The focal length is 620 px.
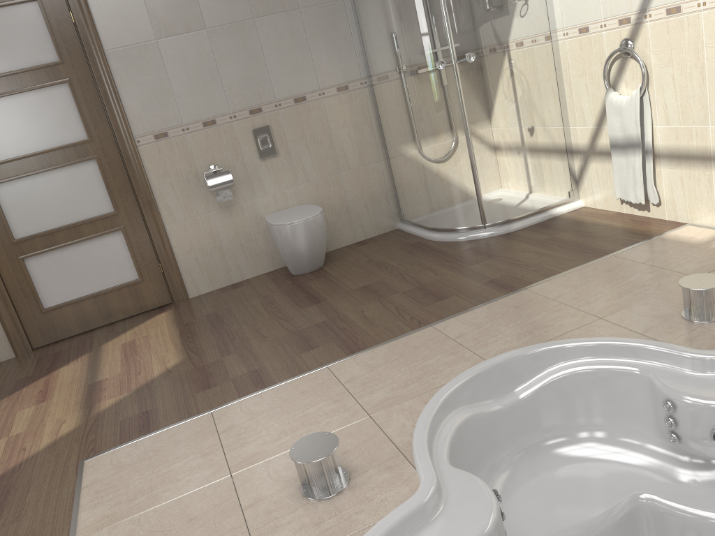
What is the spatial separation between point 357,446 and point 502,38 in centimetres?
253

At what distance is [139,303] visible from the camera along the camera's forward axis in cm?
395

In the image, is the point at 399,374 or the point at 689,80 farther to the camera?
the point at 689,80

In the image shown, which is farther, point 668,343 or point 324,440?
point 668,343

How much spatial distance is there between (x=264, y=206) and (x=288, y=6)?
1.26 metres

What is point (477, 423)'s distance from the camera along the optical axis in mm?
2171

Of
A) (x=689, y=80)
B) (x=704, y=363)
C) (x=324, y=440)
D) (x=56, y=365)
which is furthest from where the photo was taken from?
(x=56, y=365)

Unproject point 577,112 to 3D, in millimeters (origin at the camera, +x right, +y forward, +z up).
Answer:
(1298, 3661, 919)

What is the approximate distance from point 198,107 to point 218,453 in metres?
2.39

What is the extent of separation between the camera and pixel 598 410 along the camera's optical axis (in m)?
2.25

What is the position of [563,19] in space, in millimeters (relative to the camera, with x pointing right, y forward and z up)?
(1169, 3519, 1415)

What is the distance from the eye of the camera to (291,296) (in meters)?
3.59

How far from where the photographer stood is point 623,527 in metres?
2.01

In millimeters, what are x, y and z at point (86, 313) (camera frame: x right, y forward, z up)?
(-1685, 3857, -285)

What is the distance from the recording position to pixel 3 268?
364 cm

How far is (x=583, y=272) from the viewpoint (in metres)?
2.89

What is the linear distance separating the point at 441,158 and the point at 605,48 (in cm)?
105

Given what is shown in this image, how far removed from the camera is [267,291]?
3.79 meters

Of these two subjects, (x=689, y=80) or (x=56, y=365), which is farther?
(x=56, y=365)

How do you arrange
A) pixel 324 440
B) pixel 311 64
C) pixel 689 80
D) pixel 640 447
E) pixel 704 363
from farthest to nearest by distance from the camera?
pixel 311 64 → pixel 689 80 → pixel 640 447 → pixel 704 363 → pixel 324 440

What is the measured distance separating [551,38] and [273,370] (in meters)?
2.49

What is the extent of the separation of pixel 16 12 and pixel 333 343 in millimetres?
2571

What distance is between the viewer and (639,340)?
7.05ft
